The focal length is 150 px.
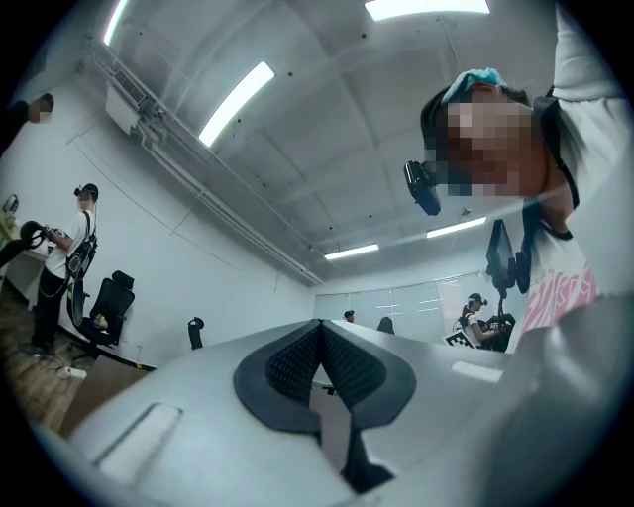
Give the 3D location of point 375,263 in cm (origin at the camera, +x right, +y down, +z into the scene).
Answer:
(158.0, 44.1, 396.3)

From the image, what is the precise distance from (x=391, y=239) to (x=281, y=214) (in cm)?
300.3

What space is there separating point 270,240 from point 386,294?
3.149 meters

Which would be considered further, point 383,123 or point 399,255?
point 399,255

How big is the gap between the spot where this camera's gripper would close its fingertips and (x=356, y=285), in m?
4.101

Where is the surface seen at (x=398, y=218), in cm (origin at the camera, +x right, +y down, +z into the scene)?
(196.4, -73.0, 338.1)

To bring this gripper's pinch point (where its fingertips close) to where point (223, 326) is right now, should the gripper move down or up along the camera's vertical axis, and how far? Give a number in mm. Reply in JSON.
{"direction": "down", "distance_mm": 1340}

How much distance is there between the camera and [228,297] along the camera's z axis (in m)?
2.458

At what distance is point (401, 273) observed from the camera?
343.1 centimetres

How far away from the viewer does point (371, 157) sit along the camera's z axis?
230.7 centimetres

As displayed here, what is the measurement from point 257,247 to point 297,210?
130.6 centimetres

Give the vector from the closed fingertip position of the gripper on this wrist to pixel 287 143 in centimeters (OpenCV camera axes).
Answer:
(-53.4, -183.7, 209.3)

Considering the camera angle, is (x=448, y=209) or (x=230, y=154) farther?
(x=448, y=209)

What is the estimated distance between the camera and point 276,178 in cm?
283.2

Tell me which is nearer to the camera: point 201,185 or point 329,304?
point 201,185

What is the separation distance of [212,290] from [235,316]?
2.153 ft

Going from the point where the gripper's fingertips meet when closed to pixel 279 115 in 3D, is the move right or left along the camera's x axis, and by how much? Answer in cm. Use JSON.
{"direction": "left", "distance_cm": 60.3}

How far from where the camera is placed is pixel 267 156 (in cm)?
242.4

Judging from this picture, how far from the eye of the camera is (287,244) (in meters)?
4.016

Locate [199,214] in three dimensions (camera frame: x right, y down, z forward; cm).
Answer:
(-219.3, -62.0, 228.8)

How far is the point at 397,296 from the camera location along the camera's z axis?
3198mm

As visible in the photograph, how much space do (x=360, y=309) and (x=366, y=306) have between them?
16.9 cm

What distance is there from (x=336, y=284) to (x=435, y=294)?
2595mm

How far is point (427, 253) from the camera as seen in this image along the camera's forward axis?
3.282 metres

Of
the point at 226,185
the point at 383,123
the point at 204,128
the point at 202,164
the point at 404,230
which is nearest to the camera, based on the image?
the point at 204,128

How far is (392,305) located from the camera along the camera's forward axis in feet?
10.364

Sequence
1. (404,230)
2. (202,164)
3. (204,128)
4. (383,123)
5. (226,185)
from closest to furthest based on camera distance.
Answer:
(204,128) < (383,123) < (202,164) < (226,185) < (404,230)
